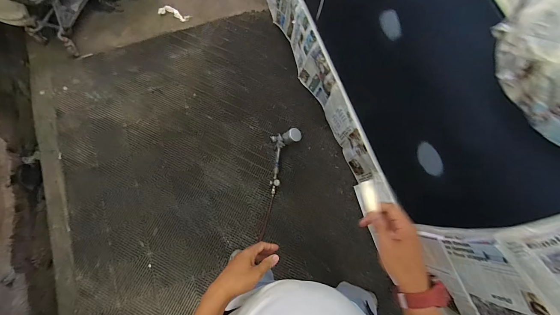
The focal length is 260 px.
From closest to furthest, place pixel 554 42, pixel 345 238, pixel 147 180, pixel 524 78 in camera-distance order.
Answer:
pixel 554 42, pixel 524 78, pixel 345 238, pixel 147 180

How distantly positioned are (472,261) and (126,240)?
163.4 cm

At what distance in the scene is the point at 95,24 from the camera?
1790 millimetres

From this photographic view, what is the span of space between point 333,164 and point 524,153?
1.070 meters

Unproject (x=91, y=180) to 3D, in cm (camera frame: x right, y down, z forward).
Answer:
(-116.7, 14.2, 158.4)

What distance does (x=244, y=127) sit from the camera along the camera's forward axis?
1670 millimetres

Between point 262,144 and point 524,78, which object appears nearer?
point 524,78

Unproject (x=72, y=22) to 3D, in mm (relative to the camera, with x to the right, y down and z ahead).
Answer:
(-1402, -916, 1726)

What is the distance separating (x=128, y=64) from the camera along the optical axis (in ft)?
5.724

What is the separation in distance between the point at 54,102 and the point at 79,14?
619 millimetres

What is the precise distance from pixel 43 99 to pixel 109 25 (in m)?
0.685

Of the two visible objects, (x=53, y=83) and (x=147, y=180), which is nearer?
(x=147, y=180)

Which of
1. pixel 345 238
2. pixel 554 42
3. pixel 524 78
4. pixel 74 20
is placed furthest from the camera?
pixel 74 20

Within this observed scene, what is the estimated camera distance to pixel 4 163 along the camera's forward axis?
5.557ft

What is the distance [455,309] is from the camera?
0.910 meters

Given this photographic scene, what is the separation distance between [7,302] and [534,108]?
2245mm

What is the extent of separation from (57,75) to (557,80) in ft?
8.107

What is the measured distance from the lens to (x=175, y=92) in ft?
5.620

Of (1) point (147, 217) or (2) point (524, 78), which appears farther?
(1) point (147, 217)

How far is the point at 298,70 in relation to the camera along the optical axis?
1661 millimetres

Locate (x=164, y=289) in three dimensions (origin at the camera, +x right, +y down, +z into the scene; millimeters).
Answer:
(-637, 731, 1410)

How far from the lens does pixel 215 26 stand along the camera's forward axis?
71.55 inches

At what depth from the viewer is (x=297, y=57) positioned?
1.650 meters
